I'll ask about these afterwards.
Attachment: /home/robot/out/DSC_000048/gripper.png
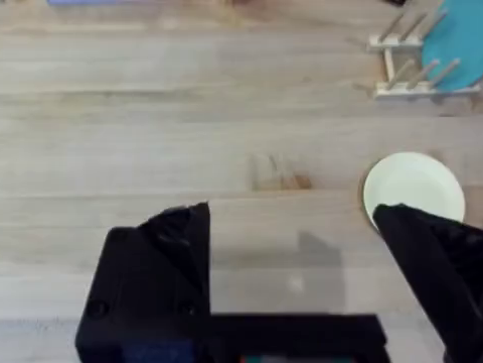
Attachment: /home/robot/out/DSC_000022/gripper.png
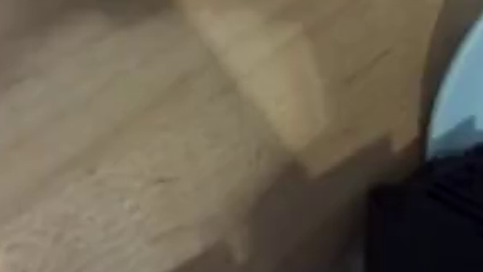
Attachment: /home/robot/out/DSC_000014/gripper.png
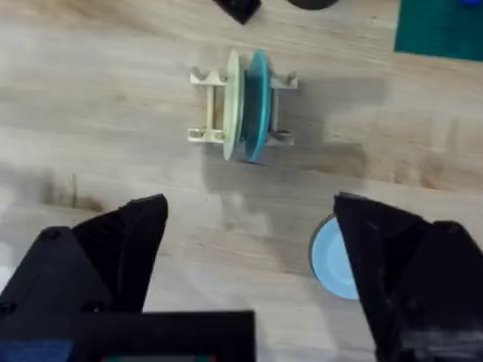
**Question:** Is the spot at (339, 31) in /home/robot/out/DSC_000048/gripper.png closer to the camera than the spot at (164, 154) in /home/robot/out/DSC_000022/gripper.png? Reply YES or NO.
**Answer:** NO

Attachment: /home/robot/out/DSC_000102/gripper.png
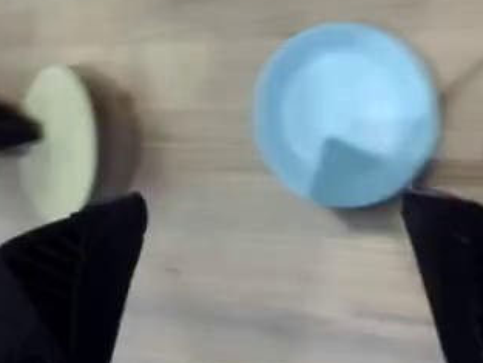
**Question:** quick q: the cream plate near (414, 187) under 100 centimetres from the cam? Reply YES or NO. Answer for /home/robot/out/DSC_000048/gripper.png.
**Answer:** YES

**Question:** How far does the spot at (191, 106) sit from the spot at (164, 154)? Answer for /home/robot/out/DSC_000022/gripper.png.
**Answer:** 1.0 centimetres

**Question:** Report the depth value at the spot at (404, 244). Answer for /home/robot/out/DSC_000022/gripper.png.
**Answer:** 14.1 centimetres

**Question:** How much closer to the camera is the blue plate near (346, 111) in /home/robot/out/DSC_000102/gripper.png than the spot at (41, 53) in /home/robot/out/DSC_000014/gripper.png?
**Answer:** 10.2 centimetres

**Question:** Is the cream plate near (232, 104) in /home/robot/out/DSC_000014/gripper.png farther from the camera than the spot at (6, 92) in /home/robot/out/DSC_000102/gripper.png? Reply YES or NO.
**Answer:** NO

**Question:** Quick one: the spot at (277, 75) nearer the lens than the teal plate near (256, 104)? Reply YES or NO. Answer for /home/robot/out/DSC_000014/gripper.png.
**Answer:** NO

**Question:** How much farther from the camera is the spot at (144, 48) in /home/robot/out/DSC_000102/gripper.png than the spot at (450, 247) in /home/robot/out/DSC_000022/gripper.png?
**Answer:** 26.6 centimetres

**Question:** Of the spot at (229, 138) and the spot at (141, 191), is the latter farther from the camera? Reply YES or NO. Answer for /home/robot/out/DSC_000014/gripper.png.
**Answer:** YES

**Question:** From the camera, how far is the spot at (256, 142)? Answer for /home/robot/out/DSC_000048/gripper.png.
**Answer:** 45.5 centimetres

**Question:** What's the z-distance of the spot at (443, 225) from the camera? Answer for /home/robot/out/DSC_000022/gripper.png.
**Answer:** 14.4 centimetres

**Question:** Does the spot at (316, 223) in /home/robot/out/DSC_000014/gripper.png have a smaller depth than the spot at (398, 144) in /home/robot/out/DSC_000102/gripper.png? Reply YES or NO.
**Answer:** NO

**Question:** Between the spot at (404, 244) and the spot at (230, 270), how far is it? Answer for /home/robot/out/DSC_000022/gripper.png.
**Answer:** 4.1 centimetres

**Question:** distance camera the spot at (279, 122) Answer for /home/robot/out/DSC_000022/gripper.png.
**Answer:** 13.7 centimetres

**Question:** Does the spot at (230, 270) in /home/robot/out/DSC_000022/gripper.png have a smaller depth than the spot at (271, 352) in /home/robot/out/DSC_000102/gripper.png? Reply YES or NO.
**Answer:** YES

